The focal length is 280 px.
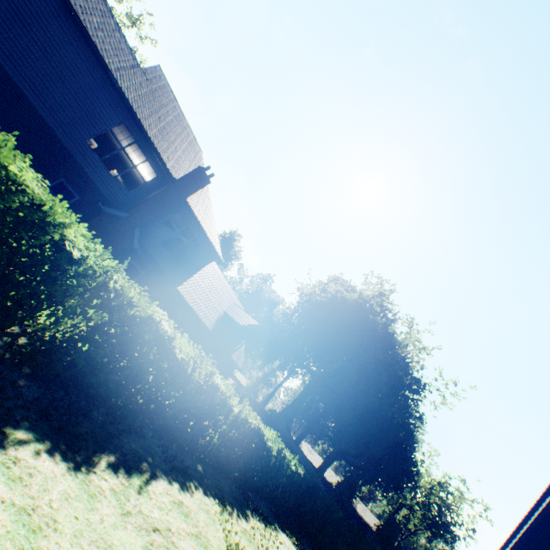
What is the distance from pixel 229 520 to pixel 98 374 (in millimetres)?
5887

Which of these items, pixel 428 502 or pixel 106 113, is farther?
pixel 428 502

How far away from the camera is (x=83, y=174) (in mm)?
12891

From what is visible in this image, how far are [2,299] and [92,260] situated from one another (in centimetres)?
157

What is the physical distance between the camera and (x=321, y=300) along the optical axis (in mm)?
46344

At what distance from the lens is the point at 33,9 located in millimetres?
10320

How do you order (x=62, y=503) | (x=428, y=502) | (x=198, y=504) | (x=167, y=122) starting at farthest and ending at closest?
(x=428, y=502)
(x=167, y=122)
(x=198, y=504)
(x=62, y=503)

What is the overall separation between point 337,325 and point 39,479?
127ft

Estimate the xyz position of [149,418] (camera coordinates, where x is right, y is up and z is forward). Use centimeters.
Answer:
(-389, -445, 849)

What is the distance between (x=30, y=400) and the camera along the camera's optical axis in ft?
16.3

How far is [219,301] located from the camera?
76.6 ft

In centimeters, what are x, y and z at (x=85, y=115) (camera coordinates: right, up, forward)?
(-844, 710, 1224)

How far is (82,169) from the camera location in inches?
505

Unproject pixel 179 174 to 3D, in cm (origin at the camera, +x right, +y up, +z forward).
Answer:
(-554, 579, 1591)

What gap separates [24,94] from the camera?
10.9m

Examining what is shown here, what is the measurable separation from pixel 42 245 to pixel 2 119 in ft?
32.9

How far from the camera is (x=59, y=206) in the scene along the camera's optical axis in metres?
5.18

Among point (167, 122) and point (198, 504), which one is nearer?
point (198, 504)

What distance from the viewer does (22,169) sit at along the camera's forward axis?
4777 mm

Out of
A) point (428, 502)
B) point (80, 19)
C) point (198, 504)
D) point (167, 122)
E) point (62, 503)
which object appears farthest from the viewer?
point (428, 502)

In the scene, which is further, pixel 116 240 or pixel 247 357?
pixel 247 357

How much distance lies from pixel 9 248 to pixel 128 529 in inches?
207

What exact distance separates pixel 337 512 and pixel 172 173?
22093 millimetres
